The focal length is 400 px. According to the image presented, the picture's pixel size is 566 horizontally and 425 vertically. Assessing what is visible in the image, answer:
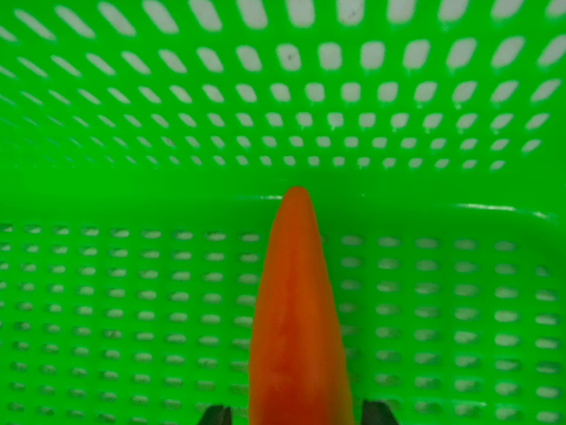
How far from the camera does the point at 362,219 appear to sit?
0.433 feet

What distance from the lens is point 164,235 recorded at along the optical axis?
5.66 inches

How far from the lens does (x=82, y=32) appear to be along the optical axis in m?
0.077

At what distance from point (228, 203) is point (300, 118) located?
5.1 cm

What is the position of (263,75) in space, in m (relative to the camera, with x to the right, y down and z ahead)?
(-0.004, -0.027, 0.084)

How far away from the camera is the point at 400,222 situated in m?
0.130

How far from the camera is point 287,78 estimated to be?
0.084m

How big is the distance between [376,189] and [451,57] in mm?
57

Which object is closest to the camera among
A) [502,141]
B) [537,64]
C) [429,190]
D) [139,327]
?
[537,64]

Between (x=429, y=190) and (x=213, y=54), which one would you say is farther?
(x=429, y=190)

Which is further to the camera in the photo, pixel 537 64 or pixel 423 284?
pixel 423 284

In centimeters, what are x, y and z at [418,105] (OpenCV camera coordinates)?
(3.1, -2.3, 8.9)

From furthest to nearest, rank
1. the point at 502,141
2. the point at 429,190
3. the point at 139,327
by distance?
the point at 139,327, the point at 429,190, the point at 502,141

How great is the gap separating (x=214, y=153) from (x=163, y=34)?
4.7 centimetres

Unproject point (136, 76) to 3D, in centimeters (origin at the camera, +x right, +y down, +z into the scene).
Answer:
(-3.2, -2.9, 8.9)

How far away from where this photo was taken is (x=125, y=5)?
6.9 cm

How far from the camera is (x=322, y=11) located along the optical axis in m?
0.066

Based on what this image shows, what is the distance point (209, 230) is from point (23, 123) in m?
0.062

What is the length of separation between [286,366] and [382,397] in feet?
0.161

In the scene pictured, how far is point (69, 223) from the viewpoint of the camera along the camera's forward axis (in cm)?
15.0

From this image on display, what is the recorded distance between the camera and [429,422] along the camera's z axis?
126 mm

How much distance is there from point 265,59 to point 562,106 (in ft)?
0.206

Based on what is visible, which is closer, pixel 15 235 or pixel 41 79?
pixel 41 79
